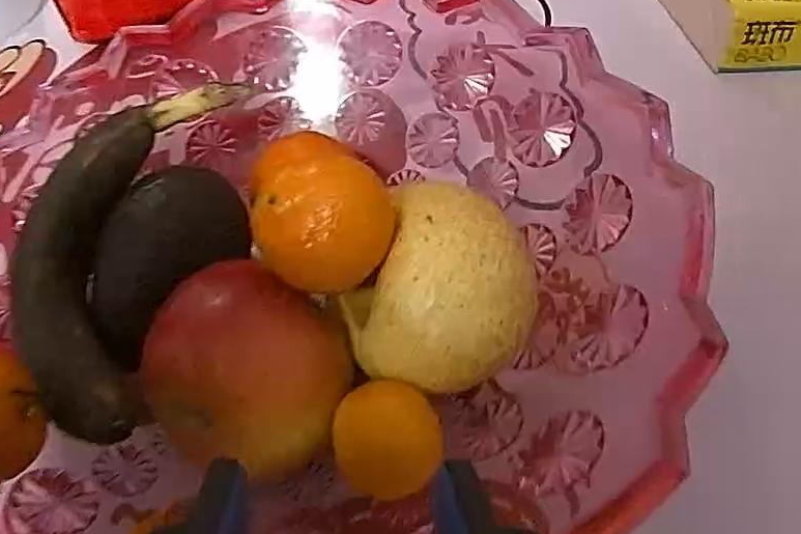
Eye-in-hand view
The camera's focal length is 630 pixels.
Q: Within the frame, could more equal-width items be lined up side by side to the right of the apple than to its left?
A: Yes
Q: If you covered the left half of this photo with your hand, would most of the apple still be visible?
A: No
